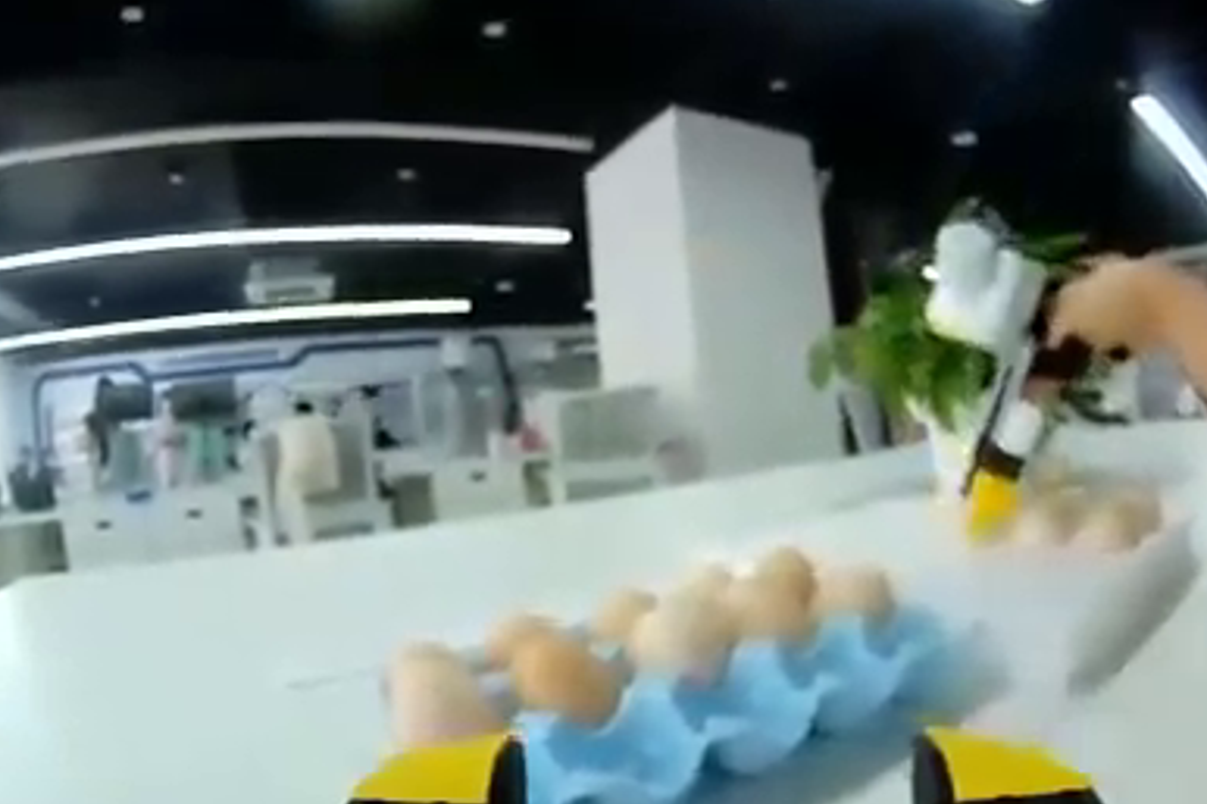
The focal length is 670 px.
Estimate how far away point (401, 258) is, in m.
4.503
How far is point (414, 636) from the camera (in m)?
0.420
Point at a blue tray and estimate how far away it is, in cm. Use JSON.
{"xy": [848, 655], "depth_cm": 27.2}
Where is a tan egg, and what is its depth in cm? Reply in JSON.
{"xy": [848, 592], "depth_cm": 31.7}
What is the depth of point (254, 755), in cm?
23.4
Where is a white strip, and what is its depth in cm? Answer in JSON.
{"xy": [411, 305], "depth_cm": 459.9}
